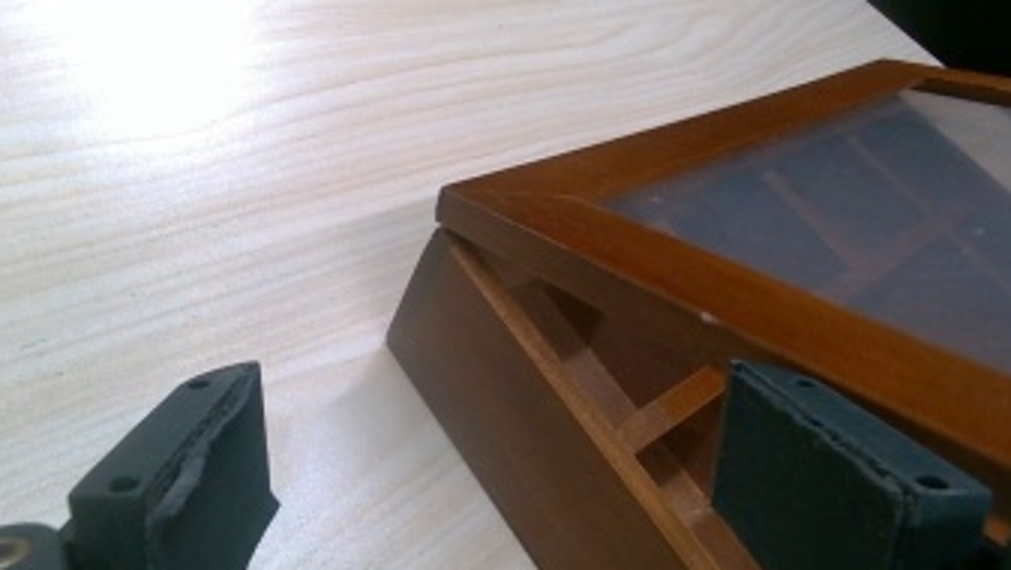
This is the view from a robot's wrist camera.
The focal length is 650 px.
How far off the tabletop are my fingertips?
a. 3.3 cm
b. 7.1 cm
b
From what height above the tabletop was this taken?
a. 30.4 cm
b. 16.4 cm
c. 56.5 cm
b
